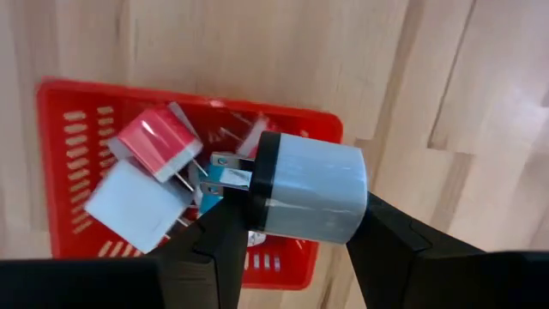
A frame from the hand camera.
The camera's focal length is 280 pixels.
Depth reading at the surface at (508, 38) (mm)?
around 197 mm
How far does the surface at (91, 99) sit from the red tray @ (60, 154) (mm)?
around 36 mm
Work out which of the red tray @ (60, 154) and the white plug adapter @ (311, 196) is closer to the camera.
the white plug adapter
Which lies at a shorter distance from the camera: the surface at (91, 99) or the surface at (483, 81)?
the surface at (91, 99)
